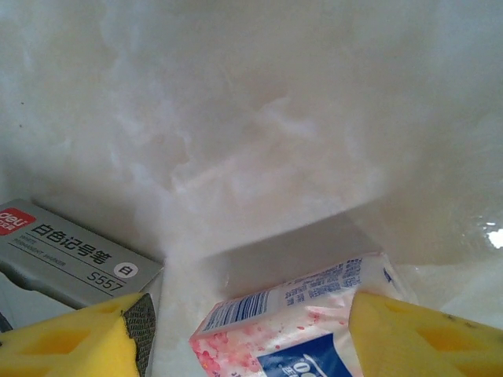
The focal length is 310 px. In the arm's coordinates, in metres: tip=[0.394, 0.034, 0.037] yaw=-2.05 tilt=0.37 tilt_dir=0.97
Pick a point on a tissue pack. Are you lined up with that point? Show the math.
Tissue pack: at (290, 326)
Spot straight below the gripper: (279, 257)
Gap right in the picture ~ 0.011 m
Gap up in the picture ~ -0.008 m
Picture right, in the arm's axes = (cos(yaw), sin(yaw)) = (cos(-2.05), sin(-2.05)) = (-0.461, -0.887)
Picture up, in the arm's axes = (-sin(yaw), cos(yaw)) = (0.887, -0.461)
Move = gap right * picture right + gap up * picture up = 0.011 * (-0.461, -0.887) + (-0.008) * (0.887, -0.461) = (-0.012, -0.006) m
Goal = tip + move = (0.394, 0.034) + (-0.012, -0.006) = (0.382, 0.028) m
Distance to move = sqrt((-0.012)**2 + (-0.006)**2) = 0.013 m
Lined up (within 0.02 m)? 0.013 < 0.02, so yes
